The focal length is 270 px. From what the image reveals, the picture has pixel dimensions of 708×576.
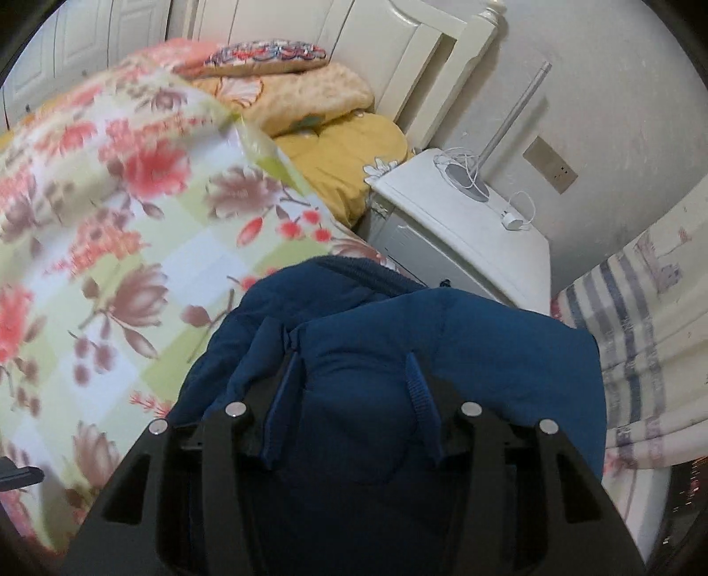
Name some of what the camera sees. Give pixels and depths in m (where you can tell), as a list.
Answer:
- padded navy-blue jacket [442, 354]
- white nightstand [459, 221]: 0.588 m

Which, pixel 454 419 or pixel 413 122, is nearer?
pixel 454 419

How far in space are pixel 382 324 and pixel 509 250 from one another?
2.061 feet

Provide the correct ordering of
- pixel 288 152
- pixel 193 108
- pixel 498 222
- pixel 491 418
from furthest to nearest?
pixel 498 222 > pixel 288 152 > pixel 193 108 > pixel 491 418

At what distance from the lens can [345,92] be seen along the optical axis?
24.60 inches

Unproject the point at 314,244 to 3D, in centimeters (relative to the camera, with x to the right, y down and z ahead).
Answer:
(-3.3, -4.0, 22.5)

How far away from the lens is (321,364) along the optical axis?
11.1 centimetres

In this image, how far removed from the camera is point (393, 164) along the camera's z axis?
64.0cm

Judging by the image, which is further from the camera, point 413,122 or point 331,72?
point 413,122

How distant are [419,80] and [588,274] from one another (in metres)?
0.74

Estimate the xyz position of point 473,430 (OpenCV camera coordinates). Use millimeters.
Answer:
(34, 40, 66)

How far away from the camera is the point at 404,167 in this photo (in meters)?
0.64

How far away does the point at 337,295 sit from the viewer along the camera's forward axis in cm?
14.3

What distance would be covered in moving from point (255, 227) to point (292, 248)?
3.7 cm

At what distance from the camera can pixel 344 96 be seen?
0.62 m

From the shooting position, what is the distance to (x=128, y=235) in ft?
0.56

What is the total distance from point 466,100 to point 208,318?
868 mm

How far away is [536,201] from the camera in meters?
0.70
